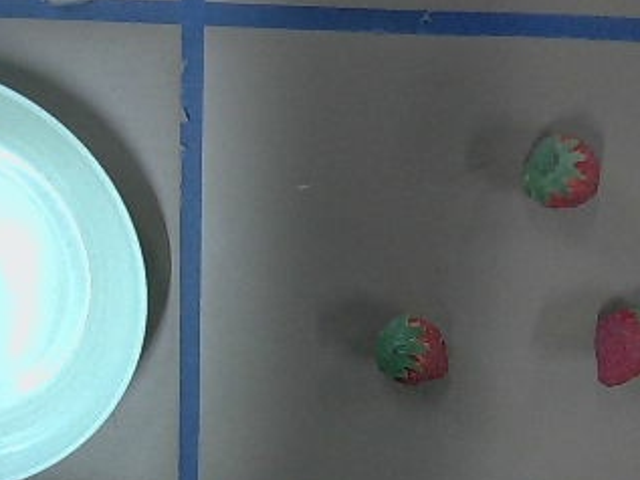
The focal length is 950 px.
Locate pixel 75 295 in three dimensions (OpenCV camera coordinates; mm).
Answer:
(-112, 25, 429)

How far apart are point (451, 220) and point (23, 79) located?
19.9 centimetres

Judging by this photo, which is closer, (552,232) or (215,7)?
(215,7)

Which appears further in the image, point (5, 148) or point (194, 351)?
point (194, 351)

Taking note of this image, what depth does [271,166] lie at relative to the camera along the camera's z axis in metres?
0.425

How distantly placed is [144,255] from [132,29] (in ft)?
0.327

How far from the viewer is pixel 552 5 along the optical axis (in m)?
0.413

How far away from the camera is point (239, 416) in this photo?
0.455 meters

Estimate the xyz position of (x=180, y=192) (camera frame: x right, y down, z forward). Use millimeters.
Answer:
(-63, -21, 427)

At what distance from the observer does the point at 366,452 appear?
46.3 centimetres

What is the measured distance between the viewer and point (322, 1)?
0.409 metres

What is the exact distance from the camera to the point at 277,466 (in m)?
0.463

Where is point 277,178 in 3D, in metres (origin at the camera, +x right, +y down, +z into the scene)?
(-0.019, -0.027, 0.427)

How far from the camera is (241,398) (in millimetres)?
453

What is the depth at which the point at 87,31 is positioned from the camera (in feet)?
1.339

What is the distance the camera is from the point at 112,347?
16.86 inches

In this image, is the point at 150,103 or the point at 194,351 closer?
the point at 150,103

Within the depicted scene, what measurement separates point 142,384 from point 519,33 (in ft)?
0.771

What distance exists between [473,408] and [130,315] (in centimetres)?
17.1

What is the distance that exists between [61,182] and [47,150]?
15 millimetres

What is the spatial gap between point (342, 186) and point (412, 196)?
3.2cm
